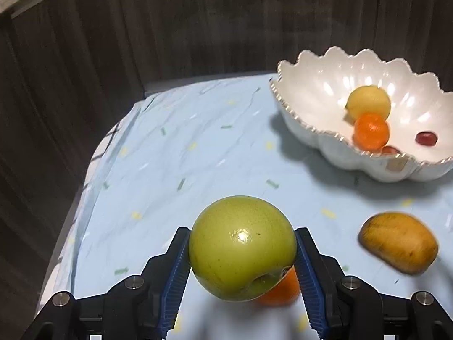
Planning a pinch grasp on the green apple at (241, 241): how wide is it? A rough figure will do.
43 millimeters.
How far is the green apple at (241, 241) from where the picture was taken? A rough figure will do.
92 millimeters.
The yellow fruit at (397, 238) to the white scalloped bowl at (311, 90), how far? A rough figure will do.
259 millimeters.
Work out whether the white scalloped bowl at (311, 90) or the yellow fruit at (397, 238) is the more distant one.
The white scalloped bowl.
